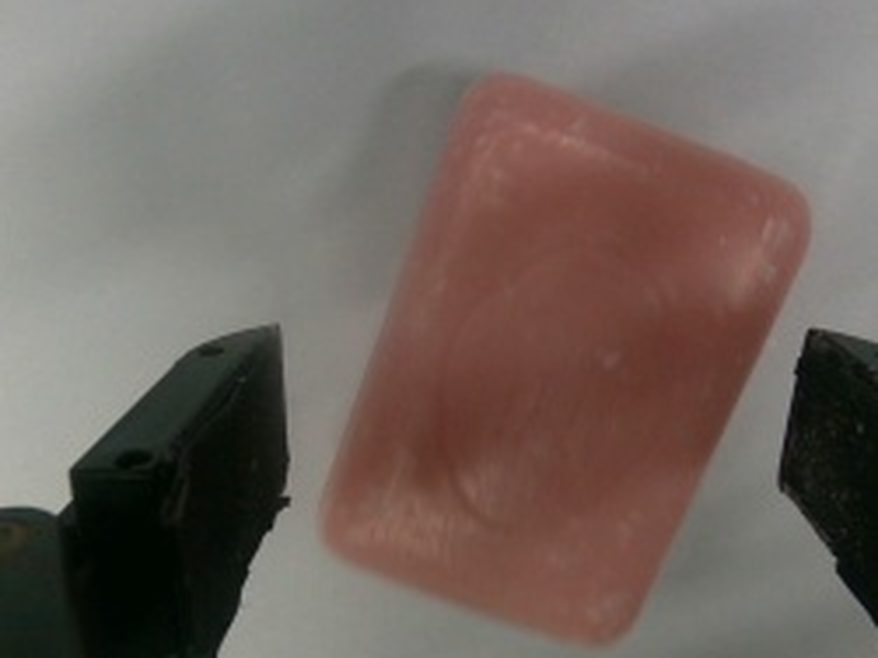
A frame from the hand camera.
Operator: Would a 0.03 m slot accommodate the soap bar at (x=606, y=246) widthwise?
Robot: No.
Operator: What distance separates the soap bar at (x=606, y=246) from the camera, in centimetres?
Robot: 10.4 cm.
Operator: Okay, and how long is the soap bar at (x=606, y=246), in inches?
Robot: 2.9 in.
